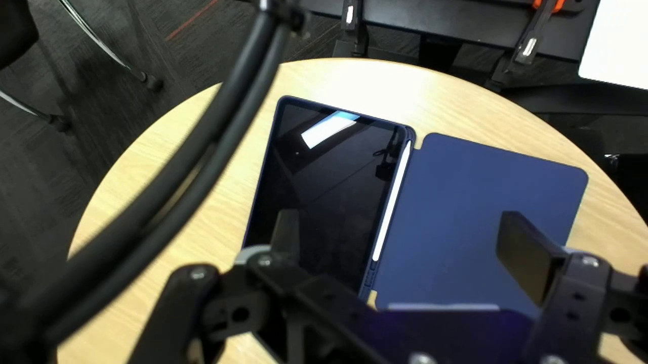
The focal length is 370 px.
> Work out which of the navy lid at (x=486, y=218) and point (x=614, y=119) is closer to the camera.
navy lid at (x=486, y=218)
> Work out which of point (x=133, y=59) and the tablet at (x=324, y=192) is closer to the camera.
tablet at (x=324, y=192)
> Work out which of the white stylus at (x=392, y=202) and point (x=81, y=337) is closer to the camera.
white stylus at (x=392, y=202)
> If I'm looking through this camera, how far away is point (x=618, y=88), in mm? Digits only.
519
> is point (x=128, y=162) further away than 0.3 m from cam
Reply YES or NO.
YES
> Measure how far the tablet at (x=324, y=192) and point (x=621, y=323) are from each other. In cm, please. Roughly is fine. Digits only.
41
